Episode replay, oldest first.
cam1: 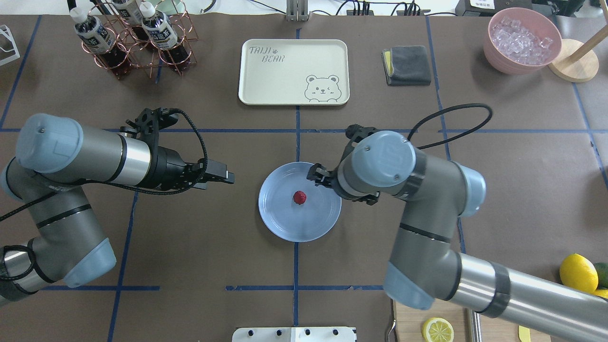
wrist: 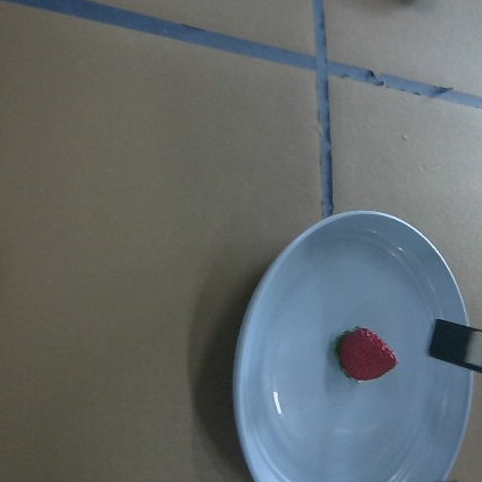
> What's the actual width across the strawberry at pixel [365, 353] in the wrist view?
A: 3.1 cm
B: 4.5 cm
A
